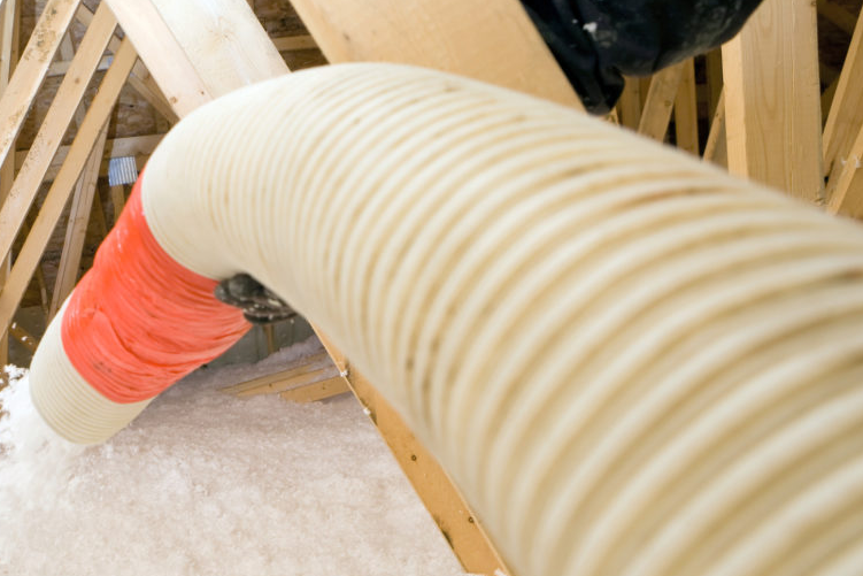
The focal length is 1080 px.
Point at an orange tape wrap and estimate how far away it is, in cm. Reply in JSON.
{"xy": [144, 316], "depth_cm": 80.3}
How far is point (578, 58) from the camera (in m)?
0.68
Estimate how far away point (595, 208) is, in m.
0.47
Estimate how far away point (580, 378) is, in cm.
45.5
